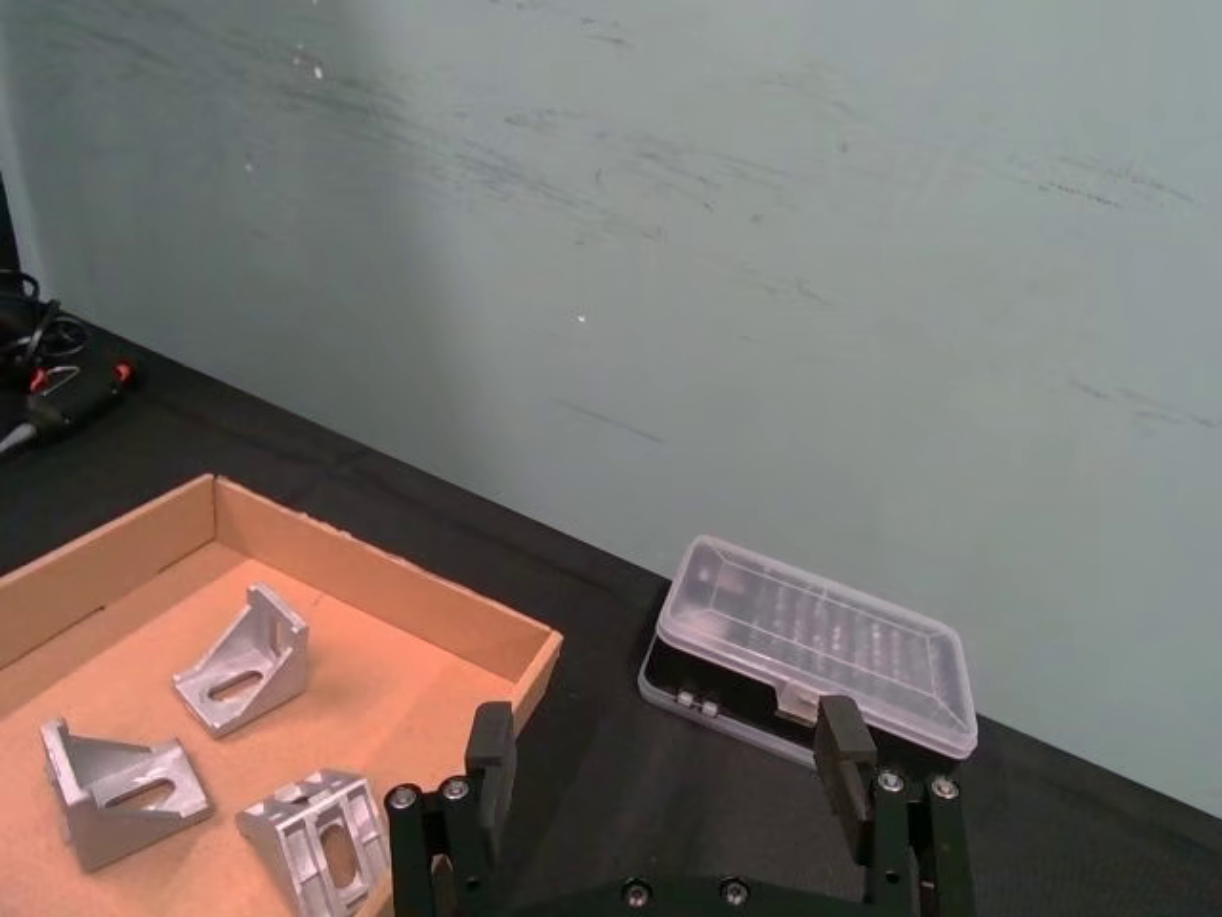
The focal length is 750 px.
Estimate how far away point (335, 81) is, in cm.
71.1
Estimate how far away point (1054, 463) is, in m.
0.610
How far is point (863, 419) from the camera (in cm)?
65.3
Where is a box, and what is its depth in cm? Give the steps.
Location: (757, 639)
Endpoints: (660, 613), (976, 732)
Apparent size = √((976 - 660)² + (732 - 613)²) = 338 px
True size ≈ 15.4 cm
Depth = focal length × true size / apparent size = 750 × 15.4 / 338 = 34.2 cm
